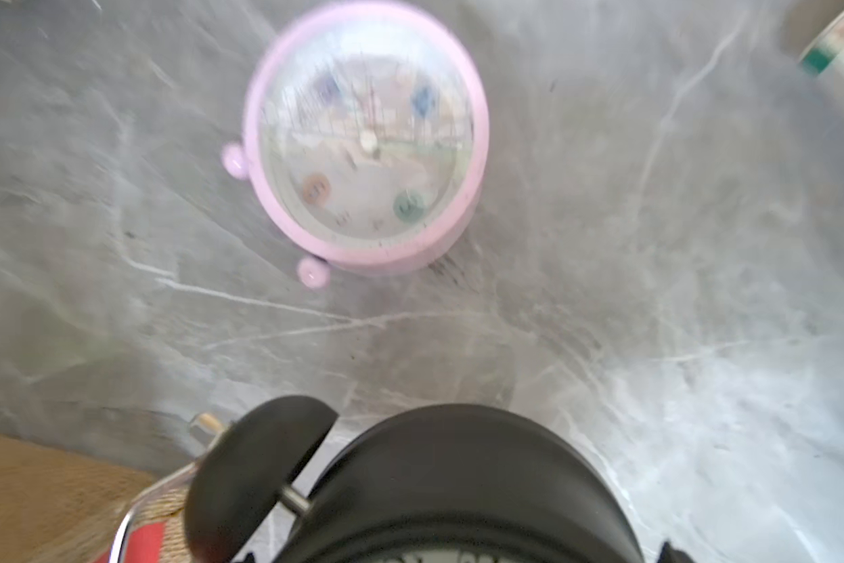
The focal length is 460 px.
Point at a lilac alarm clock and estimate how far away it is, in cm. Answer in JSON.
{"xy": [363, 150], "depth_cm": 16.3}
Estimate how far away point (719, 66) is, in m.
0.180
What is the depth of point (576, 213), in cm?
18.3
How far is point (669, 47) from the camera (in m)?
0.181
